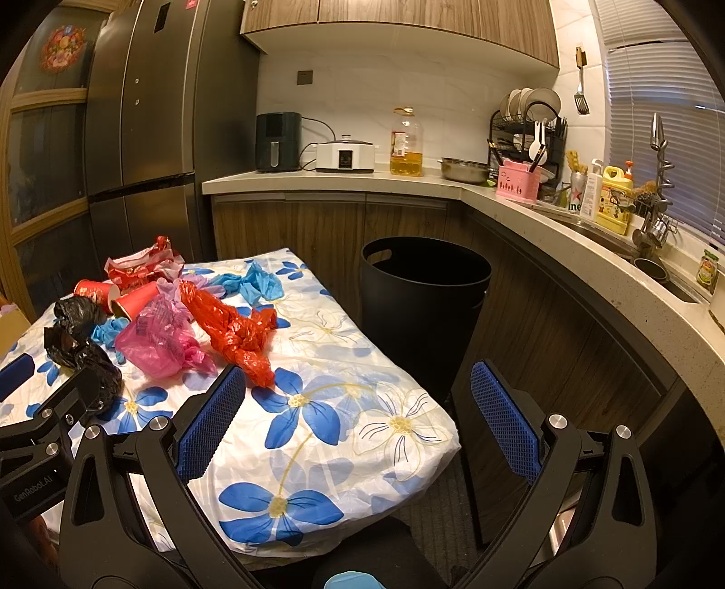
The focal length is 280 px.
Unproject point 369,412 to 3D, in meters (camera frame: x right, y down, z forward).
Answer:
(0.010, 0.126, 0.261)

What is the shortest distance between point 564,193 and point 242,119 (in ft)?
5.176

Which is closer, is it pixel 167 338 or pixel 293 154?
pixel 167 338

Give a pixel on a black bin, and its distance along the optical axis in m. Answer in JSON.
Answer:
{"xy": [422, 289], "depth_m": 0.359}

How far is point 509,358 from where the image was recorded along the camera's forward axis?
0.572m

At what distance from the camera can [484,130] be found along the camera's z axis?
1260 millimetres

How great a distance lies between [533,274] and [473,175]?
86.0 centimetres

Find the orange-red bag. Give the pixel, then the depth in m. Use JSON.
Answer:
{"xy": [235, 330], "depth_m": 0.285}

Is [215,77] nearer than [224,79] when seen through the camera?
Yes

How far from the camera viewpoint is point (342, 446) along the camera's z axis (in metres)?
0.227

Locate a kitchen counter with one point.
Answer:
(522, 203)

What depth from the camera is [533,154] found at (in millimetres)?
886

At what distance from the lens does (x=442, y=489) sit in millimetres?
692

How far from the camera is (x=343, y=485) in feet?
0.656

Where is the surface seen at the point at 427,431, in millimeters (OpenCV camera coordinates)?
(67, 141, 241)

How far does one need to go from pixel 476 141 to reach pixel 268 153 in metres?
1.116

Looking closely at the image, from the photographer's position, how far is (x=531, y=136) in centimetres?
90.7

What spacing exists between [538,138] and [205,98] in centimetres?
136.7

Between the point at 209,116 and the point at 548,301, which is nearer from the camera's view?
the point at 548,301

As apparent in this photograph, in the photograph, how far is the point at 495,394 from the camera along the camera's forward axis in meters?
0.086
